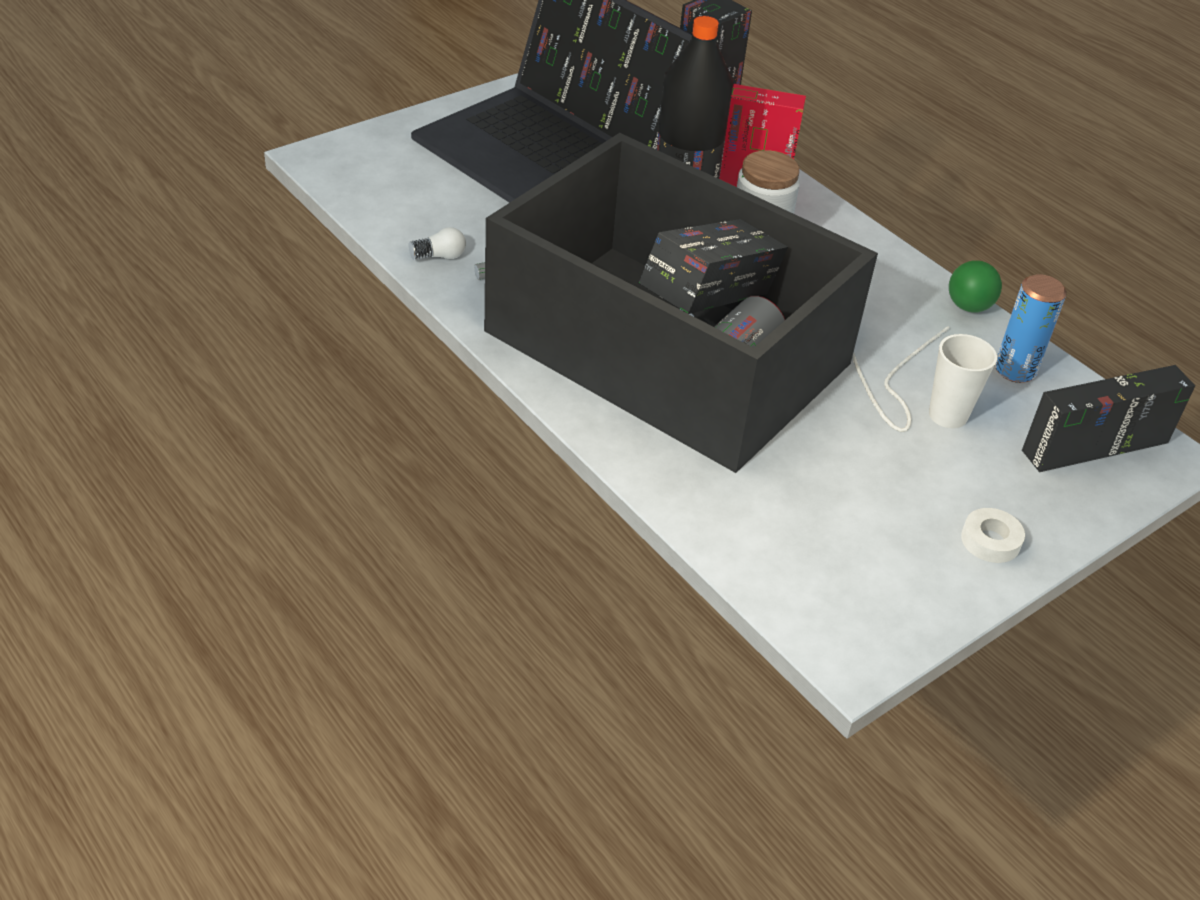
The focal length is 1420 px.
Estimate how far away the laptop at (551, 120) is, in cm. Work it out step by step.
Real size ≈ 34.0 cm
Opposite edges: (487, 188), (654, 15)
Size in the image = √((654 − 487)² + (188 − 15)²) = 240 px
Depth = focal length × real size ÷ size in the image = 1420 × 34.0 ÷ 240 = 201.2 cm
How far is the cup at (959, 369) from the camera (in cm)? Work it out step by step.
Real size ≈ 11.0 cm
Opposite edges: (934, 421), (976, 337)
Size in the image = √((976 − 934)² + (421 − 337)²) = 94 px
Depth = focal length × real size ÷ size in the image = 1420 × 11.0 ÷ 94 = 166.2 cm
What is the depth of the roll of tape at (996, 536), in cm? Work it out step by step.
Real size ≈ 6.4 cm
Opposite edges: (964, 525), (1021, 545)
Size in the image = √((1021 − 964)² + (545 − 525)²) = 60 px
Depth = focal length × real size ÷ size in the image = 1420 × 6.4 ÷ 60 = 151.5 cm
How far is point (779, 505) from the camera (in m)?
1.584
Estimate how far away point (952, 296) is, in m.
1.848
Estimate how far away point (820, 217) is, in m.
2.005
